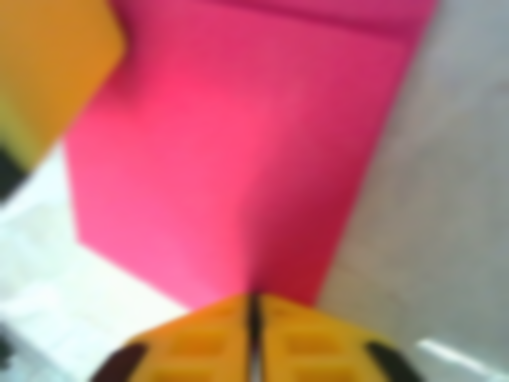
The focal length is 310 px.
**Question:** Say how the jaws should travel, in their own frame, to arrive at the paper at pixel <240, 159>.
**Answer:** The arm brings its fingertips to the paper at pixel <240, 159> by translating the gripper 4 mm left, 47 mm up and 1 mm forward.

